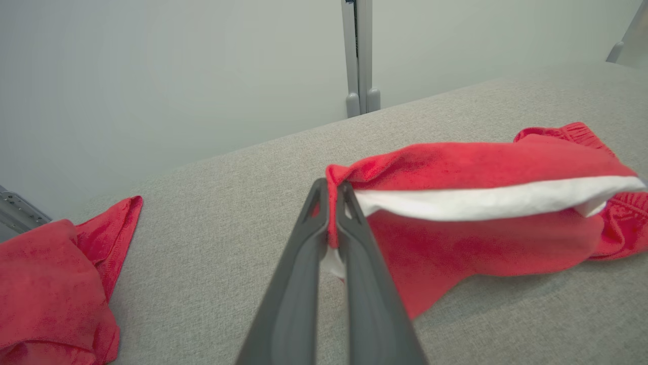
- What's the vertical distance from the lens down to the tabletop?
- 20 centimeters
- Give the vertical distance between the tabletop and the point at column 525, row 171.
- 12 centimeters
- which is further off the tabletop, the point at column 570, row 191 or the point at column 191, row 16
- the point at column 191, row 16
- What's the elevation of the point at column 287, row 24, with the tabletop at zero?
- 8 centimeters
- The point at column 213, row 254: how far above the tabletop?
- 0 centimeters
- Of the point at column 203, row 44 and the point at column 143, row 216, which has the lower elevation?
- the point at column 143, row 216
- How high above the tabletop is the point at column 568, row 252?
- 3 centimeters
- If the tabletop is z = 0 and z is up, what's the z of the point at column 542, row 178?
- 12 centimeters
